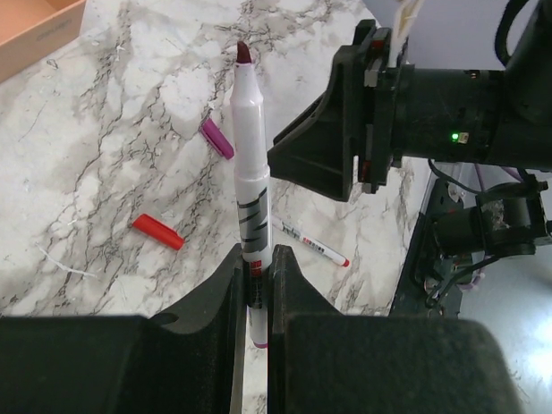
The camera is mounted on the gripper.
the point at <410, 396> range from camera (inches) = 1.1
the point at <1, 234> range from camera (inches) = 8.9
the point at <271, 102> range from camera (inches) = 15.4
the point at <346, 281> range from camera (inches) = 15.4
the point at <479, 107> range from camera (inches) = 7.6
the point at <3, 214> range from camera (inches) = 9.0
